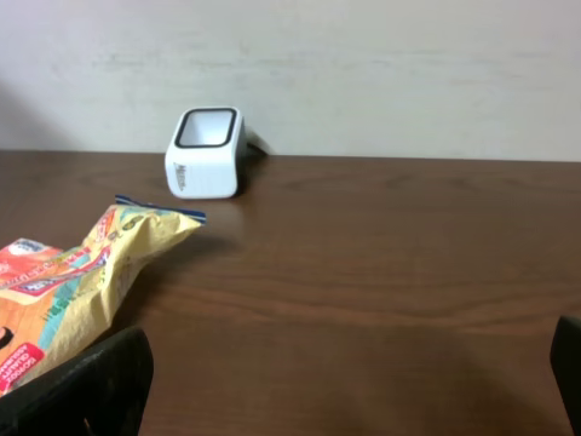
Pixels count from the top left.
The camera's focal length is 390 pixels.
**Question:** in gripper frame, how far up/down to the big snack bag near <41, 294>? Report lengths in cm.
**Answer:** down: 9.5 cm

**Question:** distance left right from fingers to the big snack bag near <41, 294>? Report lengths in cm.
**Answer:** left: 21.6 cm

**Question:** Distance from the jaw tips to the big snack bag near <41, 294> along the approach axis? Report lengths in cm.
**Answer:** approx. 15.5 cm

